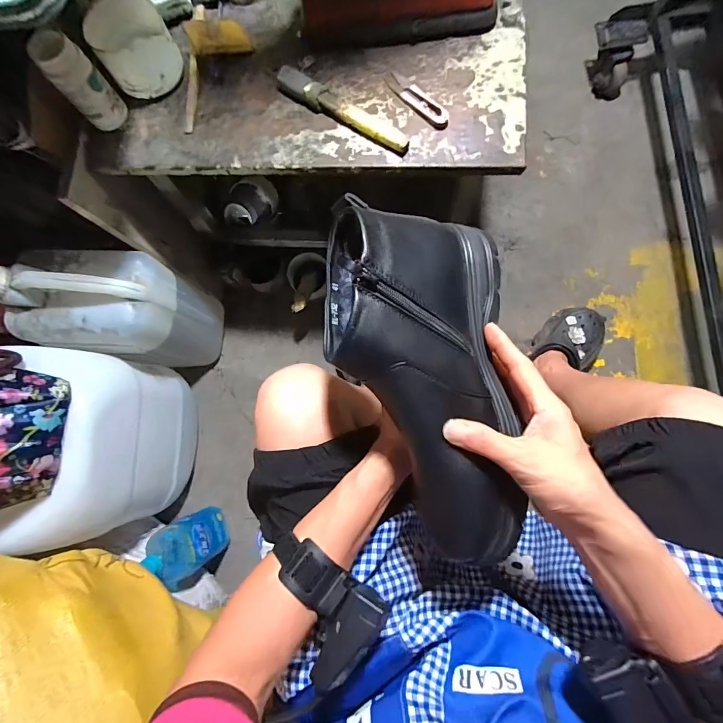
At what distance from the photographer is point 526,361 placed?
0.28 m

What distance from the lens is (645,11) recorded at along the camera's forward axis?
2.334 ft

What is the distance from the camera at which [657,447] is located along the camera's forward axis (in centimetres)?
33.2

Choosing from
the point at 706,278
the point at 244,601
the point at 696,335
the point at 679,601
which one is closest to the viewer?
the point at 679,601

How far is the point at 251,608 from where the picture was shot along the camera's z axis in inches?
11.38

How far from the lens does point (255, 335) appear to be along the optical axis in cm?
81.5

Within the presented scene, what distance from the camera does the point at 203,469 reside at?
80.4 centimetres

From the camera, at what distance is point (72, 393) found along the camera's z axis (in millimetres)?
507

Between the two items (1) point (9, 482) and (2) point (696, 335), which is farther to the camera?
(2) point (696, 335)

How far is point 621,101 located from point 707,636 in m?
1.02

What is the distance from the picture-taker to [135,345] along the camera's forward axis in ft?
1.96

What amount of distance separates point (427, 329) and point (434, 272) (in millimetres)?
48

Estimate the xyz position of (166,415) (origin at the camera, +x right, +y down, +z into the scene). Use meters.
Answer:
(-0.342, 0.095, 0.664)

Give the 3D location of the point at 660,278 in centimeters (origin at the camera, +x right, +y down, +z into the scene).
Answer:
(61.7, -17.0, 78.0)

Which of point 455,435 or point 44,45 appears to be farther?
point 44,45

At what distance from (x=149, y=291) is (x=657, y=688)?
2.233 feet

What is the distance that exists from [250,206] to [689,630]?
0.79m

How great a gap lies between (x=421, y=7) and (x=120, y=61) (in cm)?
35.8

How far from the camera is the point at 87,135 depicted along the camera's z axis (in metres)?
0.48

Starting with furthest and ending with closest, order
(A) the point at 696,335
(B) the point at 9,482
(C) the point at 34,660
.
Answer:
(A) the point at 696,335 > (B) the point at 9,482 > (C) the point at 34,660

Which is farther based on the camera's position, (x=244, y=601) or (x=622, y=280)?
(x=622, y=280)

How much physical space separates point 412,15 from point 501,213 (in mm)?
459

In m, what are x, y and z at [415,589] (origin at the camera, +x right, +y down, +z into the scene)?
(0.052, 0.220, 0.365)
